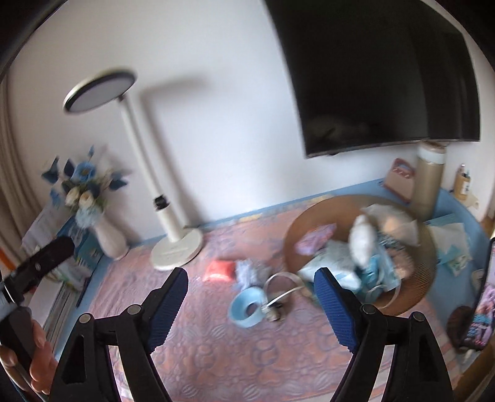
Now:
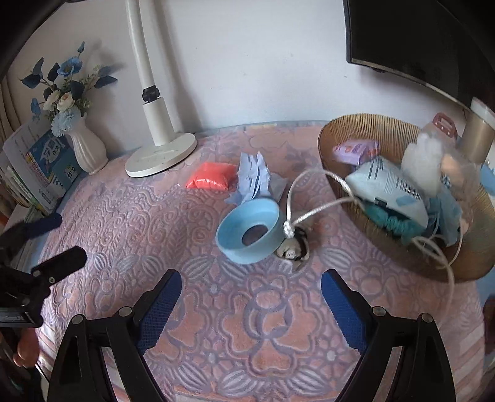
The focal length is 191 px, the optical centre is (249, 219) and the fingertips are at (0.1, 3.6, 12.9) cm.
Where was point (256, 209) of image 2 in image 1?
[251, 294]
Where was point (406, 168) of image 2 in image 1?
[349, 246]
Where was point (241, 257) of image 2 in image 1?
[245, 323]
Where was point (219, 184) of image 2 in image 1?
[226, 277]
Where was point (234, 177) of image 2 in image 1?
[235, 272]
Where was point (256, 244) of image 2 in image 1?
[253, 314]
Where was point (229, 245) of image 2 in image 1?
[238, 316]
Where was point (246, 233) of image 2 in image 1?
[247, 308]
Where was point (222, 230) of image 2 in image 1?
[232, 308]
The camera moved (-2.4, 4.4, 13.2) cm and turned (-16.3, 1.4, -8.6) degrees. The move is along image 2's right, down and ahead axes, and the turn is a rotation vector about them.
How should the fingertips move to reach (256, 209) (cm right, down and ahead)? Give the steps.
Same point in image 1: (251, 294)
Lens distortion: too large to triangulate
Depth by eye ≈ 19.7 cm
Right of the camera = (x - centre x) * depth / focal length = (256 - 249) * 19.7 / 191 = 0.7 cm
Down from the camera = (y - centre y) * depth / focal length = (209 - 219) * 19.7 / 191 = -1.0 cm
Offset = (right, down, depth) - fingertips = (0.7, -1.0, 19.7) - (0.1, 3.6, 12.9) = (0.6, -4.6, 6.8) cm
Would the fingertips close on that exact spot? no
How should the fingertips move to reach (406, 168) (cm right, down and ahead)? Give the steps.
Same point in image 1: (349, 246)
Lens distortion: too large to triangulate
Depth by eye ≈ 15.2 cm
Right of the camera ≈ 17.3 cm
Down from the camera ≈ -5.7 cm
Offset = (right, down, depth) - fingertips = (17.3, -5.7, 15.2) - (0.1, 3.6, 12.9) = (17.2, -9.3, 2.3) cm
Would the fingertips close on that exact spot? no
